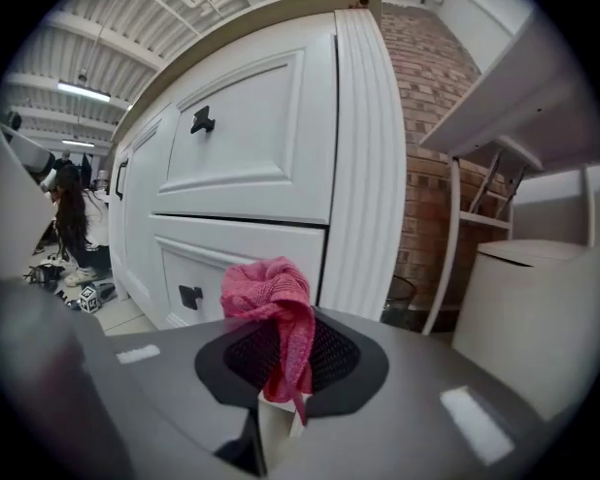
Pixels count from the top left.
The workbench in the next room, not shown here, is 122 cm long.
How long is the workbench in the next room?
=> The workbench in the next room is 122 cm long.
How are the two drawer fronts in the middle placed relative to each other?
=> One drawer front is directly under the other.
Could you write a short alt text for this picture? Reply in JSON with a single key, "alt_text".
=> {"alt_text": "Wide-angle view from a gripper holding a pink cloth in front of white drawers, with a brick-patterned wall to the right."}
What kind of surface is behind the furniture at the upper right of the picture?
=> A brick-patterned wall
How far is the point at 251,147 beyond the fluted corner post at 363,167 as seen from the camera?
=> Approximately 2.9 cm.
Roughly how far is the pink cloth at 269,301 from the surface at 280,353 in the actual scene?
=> Approximately 4.9 cm.
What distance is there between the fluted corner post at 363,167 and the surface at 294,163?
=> Approximately 5.3 cm.
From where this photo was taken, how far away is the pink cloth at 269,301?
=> Approximately 8.4 cm.
